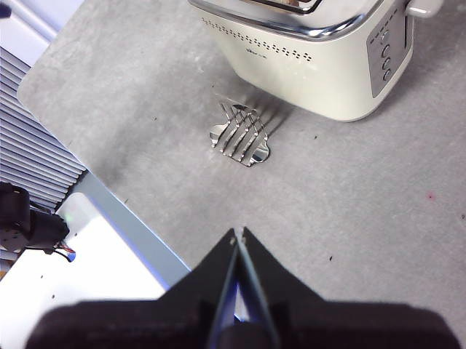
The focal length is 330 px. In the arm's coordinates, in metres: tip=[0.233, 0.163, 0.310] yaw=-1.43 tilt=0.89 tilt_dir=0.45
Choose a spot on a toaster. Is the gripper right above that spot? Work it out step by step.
Toaster: pixel (330, 57)
Going straight down, the gripper lands at: (330, 309)
Offset right in the picture ≈ 0.043 m
Offset up in the picture ≈ 0.212 m
Picture right, in the arm's axes = (cos(yaw), sin(yaw)) = (cos(-1.43), sin(-1.43)) = (0.140, -0.990)
Picture up, in the arm's axes = (-sin(yaw), cos(yaw)) = (0.990, 0.140)
Move = offset right × picture right + offset up × picture up = 0.043 × (0.140, -0.990) + 0.212 × (0.990, 0.140) = (0.216, -0.013) m
Goal = tip + move = (0.233, 0.163) + (0.216, -0.013) = (0.449, 0.150) m
Distance to move = √(0.216² + (-0.013)²) = 0.216 m
Lined up (within 0.02 m)? 0.216 ≥ 0.02, so no
